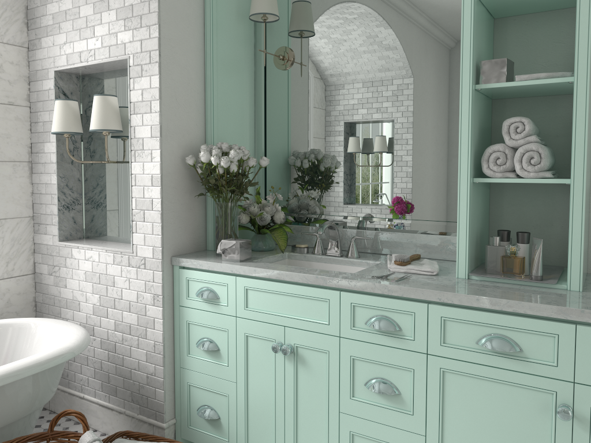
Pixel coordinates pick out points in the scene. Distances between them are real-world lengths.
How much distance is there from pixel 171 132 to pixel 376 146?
1163mm

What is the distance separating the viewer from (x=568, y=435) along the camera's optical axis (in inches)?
72.9

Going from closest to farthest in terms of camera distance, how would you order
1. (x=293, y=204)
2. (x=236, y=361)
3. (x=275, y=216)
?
(x=236, y=361), (x=275, y=216), (x=293, y=204)

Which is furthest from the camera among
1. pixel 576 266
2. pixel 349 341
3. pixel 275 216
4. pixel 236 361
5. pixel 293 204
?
pixel 293 204

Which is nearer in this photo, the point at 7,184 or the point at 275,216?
the point at 275,216

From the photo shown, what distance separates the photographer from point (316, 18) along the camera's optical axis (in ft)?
10.2

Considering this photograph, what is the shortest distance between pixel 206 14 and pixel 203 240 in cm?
134

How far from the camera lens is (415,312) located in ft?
7.00

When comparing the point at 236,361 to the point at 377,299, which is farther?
the point at 236,361

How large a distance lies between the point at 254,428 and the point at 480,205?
1603 mm

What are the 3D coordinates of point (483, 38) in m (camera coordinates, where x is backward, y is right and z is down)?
(-2.41, 0.89, -0.76)

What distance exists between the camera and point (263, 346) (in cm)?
257

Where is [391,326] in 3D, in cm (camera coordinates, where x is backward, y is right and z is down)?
(-217, 41, 54)

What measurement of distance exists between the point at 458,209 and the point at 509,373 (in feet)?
2.35

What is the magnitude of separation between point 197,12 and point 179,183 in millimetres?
1008

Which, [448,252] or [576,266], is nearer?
[576,266]

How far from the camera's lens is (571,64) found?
7.94 feet

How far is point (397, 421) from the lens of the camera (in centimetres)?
220

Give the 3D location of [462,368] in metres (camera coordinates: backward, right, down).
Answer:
(-2.04, 0.67, 0.68)

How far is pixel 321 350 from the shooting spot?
238 cm

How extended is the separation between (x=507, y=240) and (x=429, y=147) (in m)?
0.69

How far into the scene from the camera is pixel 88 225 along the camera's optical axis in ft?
11.2

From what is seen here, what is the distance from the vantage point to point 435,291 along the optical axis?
2.08 metres
